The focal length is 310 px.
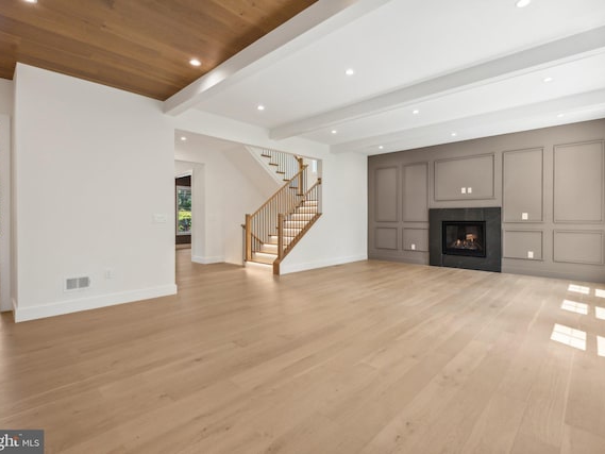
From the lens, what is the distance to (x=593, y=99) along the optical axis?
165 inches

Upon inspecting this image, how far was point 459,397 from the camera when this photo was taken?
6.34ft

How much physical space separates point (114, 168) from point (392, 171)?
6250 millimetres

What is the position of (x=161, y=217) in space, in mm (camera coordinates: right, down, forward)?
(-2076, -141, 4608)

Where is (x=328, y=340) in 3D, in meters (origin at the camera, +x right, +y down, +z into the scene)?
(0.24, 1.06, 2.87)

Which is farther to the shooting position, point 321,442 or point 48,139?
point 48,139

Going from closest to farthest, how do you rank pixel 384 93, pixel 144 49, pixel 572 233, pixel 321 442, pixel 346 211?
pixel 321 442
pixel 144 49
pixel 384 93
pixel 572 233
pixel 346 211

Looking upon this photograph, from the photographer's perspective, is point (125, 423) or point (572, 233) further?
point (572, 233)

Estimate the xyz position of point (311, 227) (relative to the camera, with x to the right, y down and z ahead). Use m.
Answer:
(0.20, 0.00, 7.06)

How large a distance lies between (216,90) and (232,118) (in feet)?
5.83

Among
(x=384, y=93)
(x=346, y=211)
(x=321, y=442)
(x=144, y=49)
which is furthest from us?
(x=346, y=211)

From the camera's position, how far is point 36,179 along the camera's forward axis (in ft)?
11.9

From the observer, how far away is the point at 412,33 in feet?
9.31

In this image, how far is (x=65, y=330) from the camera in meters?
3.24

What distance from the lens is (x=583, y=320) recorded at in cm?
335

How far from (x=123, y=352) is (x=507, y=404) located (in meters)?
2.90

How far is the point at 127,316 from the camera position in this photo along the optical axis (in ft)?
12.1

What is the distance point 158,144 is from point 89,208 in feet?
4.22

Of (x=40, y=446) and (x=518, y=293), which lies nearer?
(x=40, y=446)

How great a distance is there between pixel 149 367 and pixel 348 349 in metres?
1.59

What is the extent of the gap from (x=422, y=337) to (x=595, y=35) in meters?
3.21

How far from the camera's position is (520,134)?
19.8 ft

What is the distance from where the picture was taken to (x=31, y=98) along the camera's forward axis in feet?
11.8
